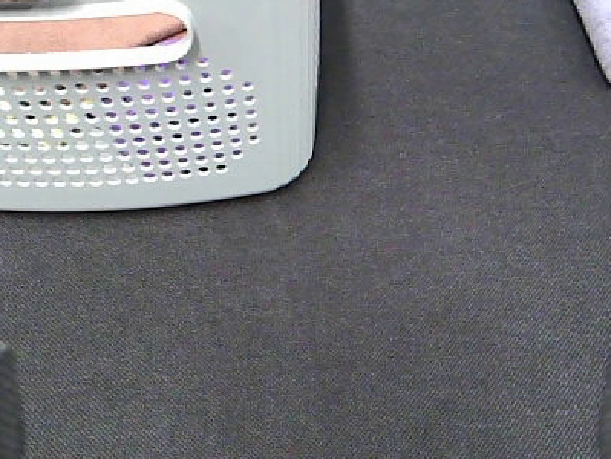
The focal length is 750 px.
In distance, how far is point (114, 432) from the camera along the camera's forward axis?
0.370 meters

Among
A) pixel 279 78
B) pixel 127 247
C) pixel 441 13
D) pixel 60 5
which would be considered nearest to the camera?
pixel 60 5

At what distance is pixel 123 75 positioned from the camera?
1.173ft

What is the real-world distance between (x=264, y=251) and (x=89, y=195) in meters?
0.105

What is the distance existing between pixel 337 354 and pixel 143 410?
100 millimetres

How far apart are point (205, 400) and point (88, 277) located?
10.3 centimetres

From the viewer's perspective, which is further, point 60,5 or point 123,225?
point 123,225

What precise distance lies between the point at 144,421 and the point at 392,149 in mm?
219

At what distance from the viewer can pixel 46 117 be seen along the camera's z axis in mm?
379

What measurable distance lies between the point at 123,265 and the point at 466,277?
0.625ft

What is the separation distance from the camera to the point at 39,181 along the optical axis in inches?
16.60

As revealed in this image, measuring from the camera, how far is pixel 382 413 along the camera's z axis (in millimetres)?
369

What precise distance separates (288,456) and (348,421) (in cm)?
3.3

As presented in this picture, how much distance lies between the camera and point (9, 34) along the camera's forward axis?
0.369 meters

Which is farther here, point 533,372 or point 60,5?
point 533,372

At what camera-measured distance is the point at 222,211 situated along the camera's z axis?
0.448 metres

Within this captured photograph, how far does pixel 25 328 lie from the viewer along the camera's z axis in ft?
1.331

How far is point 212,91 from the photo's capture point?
373 millimetres

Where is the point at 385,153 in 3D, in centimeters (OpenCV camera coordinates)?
(5.0, -4.7, 46.9)

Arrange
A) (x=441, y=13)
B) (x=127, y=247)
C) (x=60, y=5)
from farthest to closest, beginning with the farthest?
(x=441, y=13), (x=127, y=247), (x=60, y=5)

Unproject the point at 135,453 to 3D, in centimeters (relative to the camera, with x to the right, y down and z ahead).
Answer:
(-8.0, 10.5, 36.2)

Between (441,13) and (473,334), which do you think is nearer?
(473,334)

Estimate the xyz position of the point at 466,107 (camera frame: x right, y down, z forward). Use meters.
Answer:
(0.105, -0.080, 0.490)
